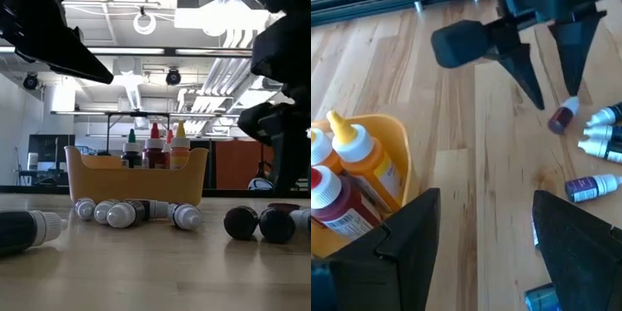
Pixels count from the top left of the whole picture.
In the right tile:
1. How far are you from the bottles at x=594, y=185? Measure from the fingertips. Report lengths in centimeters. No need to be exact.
Close to 17 cm.
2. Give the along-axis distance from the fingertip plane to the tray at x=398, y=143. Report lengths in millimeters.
Approximately 143 mm.
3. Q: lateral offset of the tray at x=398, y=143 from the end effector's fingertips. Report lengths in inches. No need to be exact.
For the tray at x=398, y=143: 3 in left.
